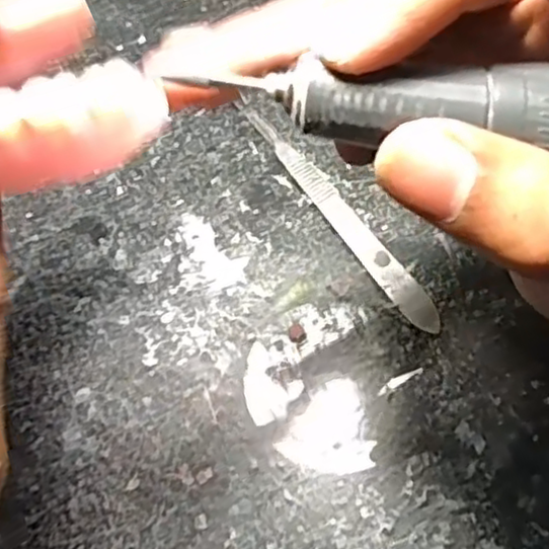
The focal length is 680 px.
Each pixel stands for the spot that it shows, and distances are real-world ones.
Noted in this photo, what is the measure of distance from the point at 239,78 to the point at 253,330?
156mm

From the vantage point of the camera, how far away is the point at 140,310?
27.9 cm

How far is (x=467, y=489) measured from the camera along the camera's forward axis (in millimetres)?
241

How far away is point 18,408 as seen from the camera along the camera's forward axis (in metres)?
0.269

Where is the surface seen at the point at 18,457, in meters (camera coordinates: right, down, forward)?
(-0.081, 0.056, 0.263)

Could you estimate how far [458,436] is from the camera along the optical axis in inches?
9.76

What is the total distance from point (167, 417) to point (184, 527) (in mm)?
35

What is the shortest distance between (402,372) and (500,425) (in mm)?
39

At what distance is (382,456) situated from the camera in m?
0.249

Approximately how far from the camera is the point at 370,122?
118 millimetres

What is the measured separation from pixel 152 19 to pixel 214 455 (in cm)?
20.5

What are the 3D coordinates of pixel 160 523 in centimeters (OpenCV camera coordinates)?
(-3.3, 7.6, 25.1)

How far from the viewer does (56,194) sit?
11.86 inches

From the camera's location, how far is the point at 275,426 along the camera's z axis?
257 millimetres

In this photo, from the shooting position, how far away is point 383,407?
255 millimetres

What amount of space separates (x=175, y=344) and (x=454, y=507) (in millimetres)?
113

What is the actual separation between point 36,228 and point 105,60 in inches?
6.99

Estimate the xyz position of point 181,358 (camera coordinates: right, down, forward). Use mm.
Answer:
(-31, 27, 269)
